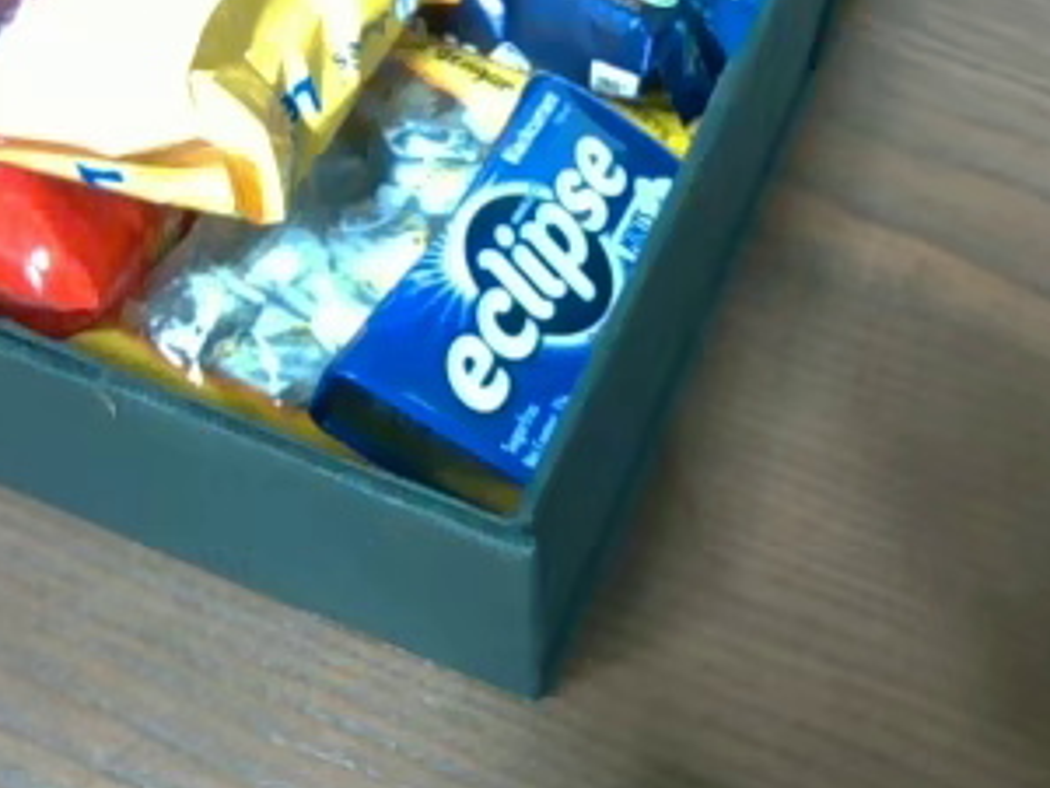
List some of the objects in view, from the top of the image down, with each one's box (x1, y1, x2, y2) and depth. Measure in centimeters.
- yellow snack packet: [392, 32, 690, 158], 22.2 cm
- clear plastic bag: [130, 70, 522, 410], 20.6 cm
- blue eclipse gum pack: [315, 74, 679, 483], 17.4 cm

